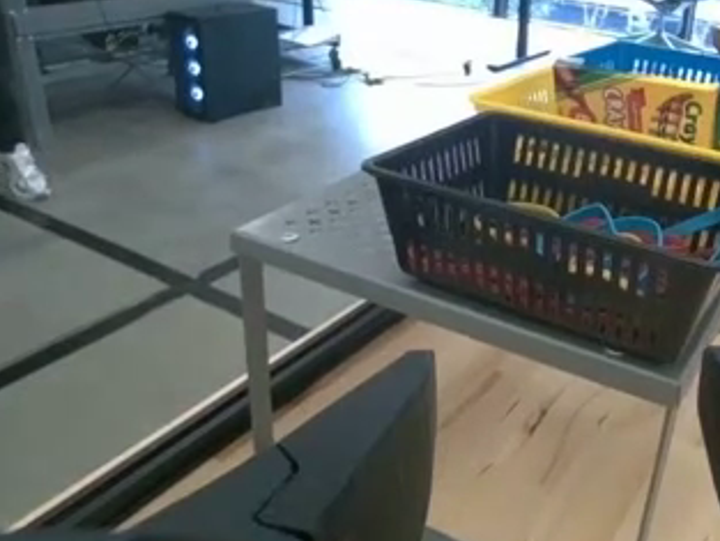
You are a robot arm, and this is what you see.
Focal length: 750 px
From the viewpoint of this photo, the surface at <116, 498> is 1.4 feet away.
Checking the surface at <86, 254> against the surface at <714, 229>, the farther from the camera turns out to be the surface at <86, 254>.
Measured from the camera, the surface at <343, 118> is 12.4 feet away.
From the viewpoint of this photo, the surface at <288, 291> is 7.6 feet away.
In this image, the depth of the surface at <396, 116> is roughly 12.5 feet.
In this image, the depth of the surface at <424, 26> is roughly 15.7 feet.
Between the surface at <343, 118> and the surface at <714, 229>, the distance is 11.7 feet.
